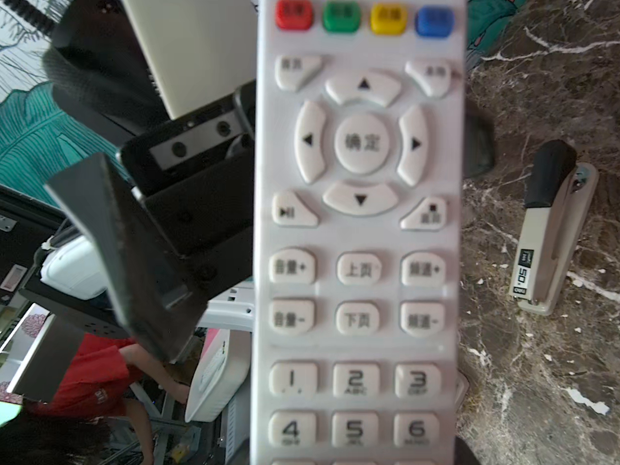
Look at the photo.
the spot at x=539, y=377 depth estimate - 26.8 cm
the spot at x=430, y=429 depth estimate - 7.0 cm
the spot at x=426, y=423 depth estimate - 7.0 cm
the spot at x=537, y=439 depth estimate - 24.9 cm
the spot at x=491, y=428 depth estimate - 28.4 cm
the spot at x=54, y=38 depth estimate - 18.0 cm
